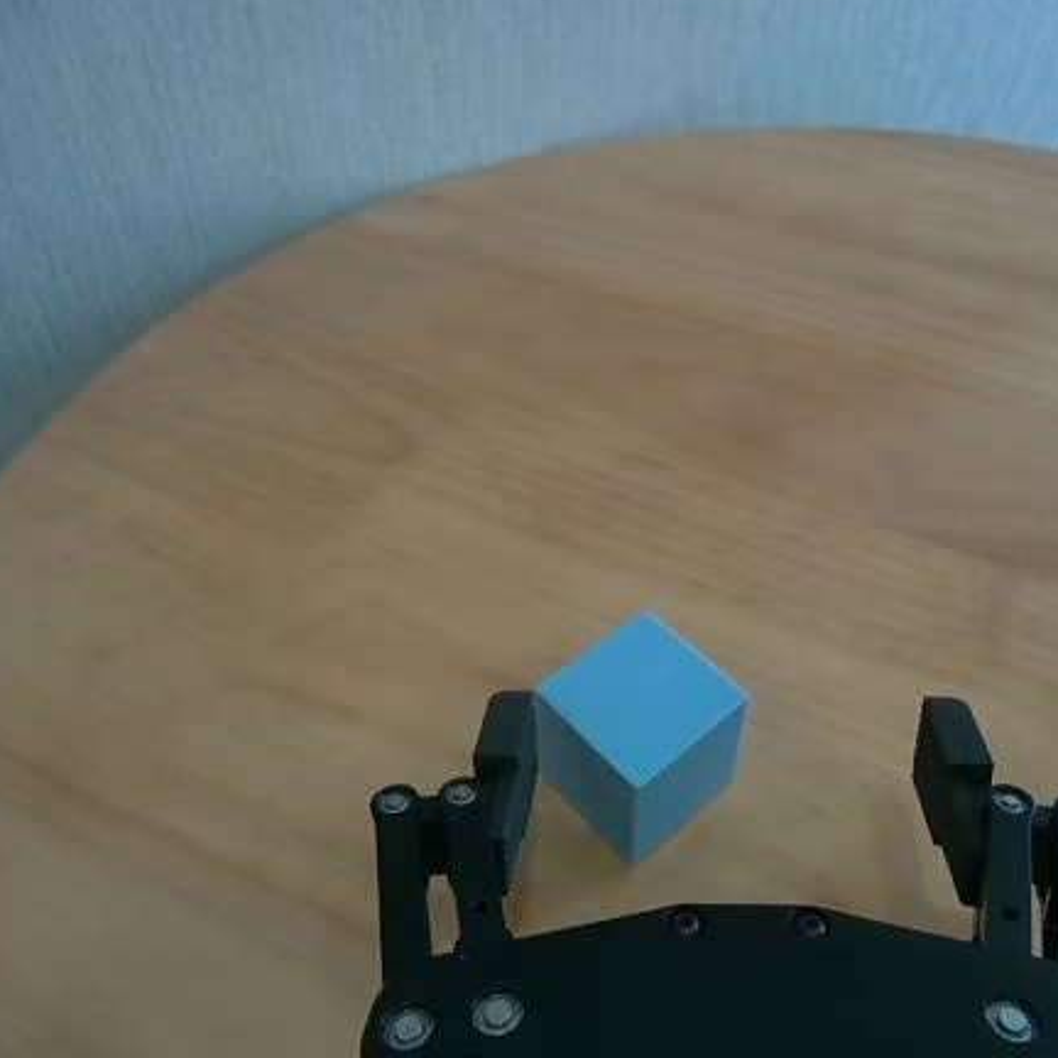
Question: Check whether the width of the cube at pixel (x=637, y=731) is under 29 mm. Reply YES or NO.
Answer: NO.

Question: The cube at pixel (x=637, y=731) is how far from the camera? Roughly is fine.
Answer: About 0.18 m from the camera.

